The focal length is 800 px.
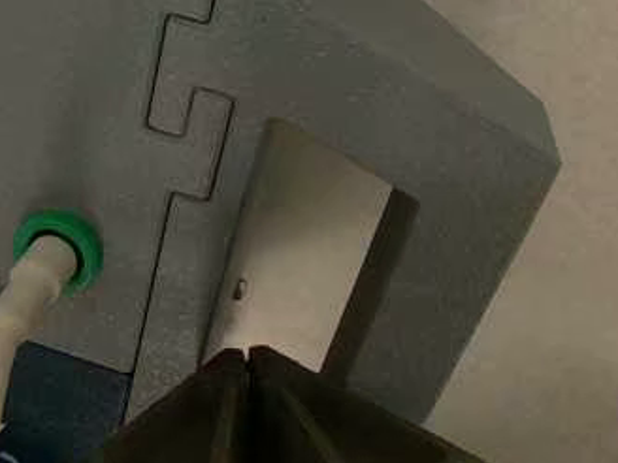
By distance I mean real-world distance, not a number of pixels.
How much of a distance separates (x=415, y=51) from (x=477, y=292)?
0.116 ft

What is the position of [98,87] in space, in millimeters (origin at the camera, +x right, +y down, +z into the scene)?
(-29, -20, 107)

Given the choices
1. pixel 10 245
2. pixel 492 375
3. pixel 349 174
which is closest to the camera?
pixel 10 245

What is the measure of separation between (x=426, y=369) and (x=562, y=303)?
10.6 cm

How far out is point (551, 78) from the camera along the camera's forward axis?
190mm

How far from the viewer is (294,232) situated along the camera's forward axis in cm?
21.5

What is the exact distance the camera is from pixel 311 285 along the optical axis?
22.3 centimetres

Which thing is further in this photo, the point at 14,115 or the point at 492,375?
the point at 492,375

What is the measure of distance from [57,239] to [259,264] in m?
0.11

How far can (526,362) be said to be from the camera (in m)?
0.23

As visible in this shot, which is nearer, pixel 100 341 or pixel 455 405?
pixel 100 341

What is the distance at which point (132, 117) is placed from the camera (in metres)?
0.11

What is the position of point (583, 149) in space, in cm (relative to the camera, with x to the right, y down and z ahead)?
(6.3, -1.9, 19.8)

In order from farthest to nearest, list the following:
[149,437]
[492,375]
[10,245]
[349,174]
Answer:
[492,375], [349,174], [10,245], [149,437]

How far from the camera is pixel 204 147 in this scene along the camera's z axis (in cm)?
11.0

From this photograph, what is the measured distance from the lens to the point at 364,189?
0.678 feet

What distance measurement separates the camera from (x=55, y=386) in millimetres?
137

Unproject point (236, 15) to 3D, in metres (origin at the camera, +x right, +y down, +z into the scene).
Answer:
(-0.009, -0.027, 0.100)

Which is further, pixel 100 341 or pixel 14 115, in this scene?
pixel 100 341

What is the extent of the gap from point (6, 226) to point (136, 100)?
0.106ft

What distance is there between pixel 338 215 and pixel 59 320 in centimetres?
9.7

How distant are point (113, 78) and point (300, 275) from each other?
123 mm

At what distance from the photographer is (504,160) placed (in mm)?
106
